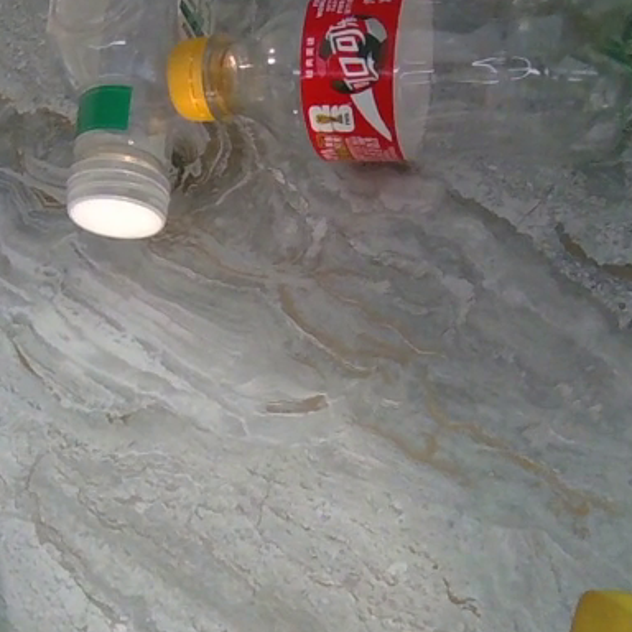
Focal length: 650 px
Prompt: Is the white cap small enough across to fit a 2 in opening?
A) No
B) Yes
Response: B

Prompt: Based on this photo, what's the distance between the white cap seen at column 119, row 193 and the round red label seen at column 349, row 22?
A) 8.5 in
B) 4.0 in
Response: B

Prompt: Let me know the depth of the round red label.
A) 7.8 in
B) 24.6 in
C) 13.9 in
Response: A

